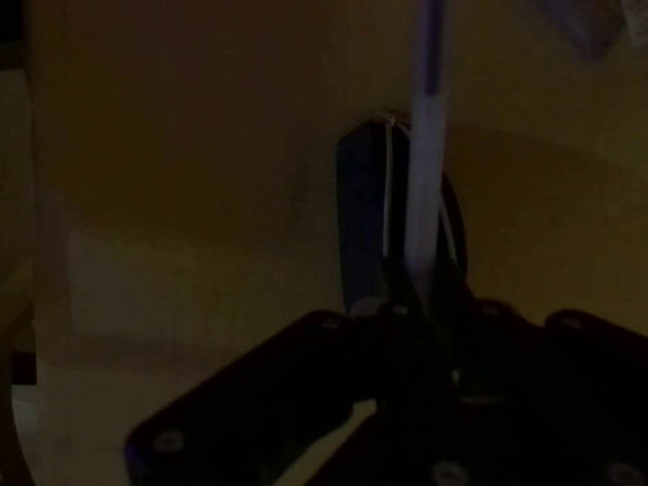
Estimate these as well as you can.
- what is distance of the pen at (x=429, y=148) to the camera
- That's 155 millimeters.
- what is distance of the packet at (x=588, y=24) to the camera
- That's 303 millimeters.
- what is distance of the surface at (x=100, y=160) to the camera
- That's 315 millimeters.
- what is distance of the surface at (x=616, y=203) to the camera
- That's 371 millimeters.
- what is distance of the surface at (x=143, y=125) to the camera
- That's 309 millimeters.
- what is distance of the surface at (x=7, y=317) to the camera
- That's 607 millimeters.
